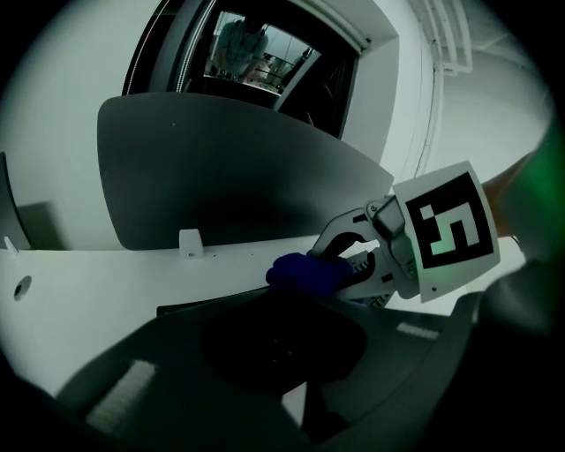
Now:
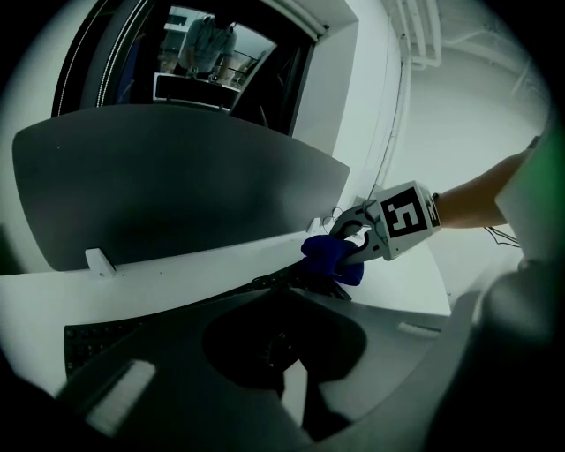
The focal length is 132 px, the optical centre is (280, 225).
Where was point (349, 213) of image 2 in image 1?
moved
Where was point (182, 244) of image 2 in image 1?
[272, 231]
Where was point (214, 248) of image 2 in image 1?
[292, 237]
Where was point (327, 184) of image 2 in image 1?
[377, 191]
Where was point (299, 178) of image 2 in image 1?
[360, 184]
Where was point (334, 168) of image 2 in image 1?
[383, 177]
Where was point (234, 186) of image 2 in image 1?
[320, 187]
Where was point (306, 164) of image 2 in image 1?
[367, 173]
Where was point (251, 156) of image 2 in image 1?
[335, 165]
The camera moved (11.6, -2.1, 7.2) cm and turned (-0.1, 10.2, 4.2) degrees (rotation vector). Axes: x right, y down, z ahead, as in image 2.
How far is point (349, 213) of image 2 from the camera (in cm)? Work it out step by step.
Match in image 1: it moved, so can't triangulate
Estimated depth ≈ 23.5 cm
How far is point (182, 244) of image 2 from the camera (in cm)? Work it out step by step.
Match in image 1: (272, 231)
Lens distortion: too large to triangulate
Estimated depth ≈ 21.8 cm
